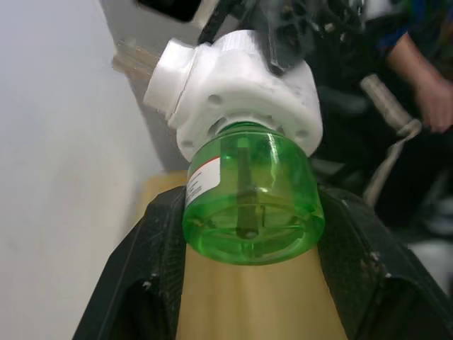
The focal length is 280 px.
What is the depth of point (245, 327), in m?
0.331
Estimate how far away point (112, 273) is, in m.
0.060
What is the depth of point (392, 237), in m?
0.064
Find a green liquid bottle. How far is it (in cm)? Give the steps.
Location: (253, 226)
Edges: (186, 193), (317, 193)
Apparent size = 317 - 186 = 131 px
Physical size ≈ 3.8 cm
Distance from the camera = focal length * physical size / apparent size = 280 * 3.8 / 131 = 8.1 cm
